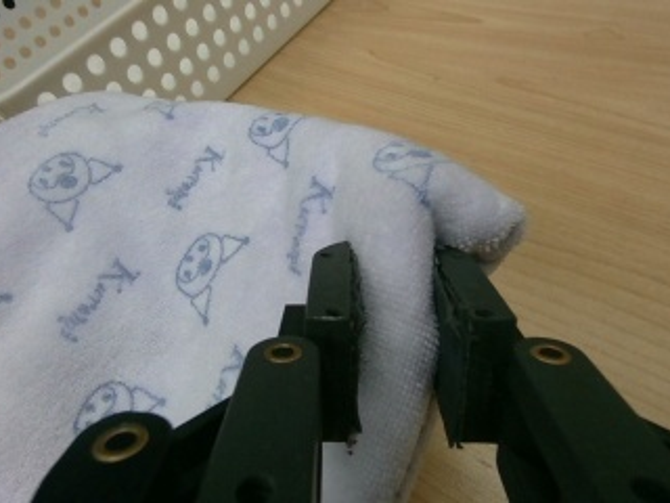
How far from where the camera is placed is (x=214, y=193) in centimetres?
13.4

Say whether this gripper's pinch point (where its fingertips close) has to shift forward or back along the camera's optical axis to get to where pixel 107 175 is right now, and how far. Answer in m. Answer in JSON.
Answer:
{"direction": "forward", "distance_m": 0.032}

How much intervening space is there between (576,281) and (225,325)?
141 mm

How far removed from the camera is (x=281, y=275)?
10.5 centimetres

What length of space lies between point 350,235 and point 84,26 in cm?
41.2

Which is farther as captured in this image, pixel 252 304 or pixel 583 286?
pixel 583 286

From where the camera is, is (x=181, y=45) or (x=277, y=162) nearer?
(x=277, y=162)

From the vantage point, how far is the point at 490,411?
74 millimetres

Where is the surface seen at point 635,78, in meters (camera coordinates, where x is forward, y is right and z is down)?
(0.231, 0.157, -0.090)

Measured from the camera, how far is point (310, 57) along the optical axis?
309 millimetres

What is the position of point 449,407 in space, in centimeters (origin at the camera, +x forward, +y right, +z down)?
(7.7, 2.0, 2.7)

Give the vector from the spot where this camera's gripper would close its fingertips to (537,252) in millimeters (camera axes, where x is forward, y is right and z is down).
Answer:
(75, 72, -6)

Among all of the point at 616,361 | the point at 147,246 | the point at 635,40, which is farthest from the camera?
the point at 635,40

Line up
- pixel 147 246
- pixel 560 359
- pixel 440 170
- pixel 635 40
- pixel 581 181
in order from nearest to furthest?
pixel 560 359 < pixel 440 170 < pixel 147 246 < pixel 581 181 < pixel 635 40

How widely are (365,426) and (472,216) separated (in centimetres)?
4.7

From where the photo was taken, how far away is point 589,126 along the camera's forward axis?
0.721ft

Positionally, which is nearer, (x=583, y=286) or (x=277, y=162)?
(x=277, y=162)

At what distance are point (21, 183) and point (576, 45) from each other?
28.0cm

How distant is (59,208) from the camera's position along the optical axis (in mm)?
135

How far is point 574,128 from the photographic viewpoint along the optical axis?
22.1 centimetres

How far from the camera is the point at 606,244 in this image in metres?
0.183

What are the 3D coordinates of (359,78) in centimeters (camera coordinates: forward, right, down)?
(28.4, 1.5, -10.8)

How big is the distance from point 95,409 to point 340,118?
20.8 centimetres

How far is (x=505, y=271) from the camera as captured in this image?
0.186 m

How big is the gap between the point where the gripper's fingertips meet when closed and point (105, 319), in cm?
6.9

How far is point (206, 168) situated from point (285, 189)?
34mm

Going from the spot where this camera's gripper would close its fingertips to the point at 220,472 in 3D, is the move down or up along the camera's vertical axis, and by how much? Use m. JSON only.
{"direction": "down", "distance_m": 0.017}
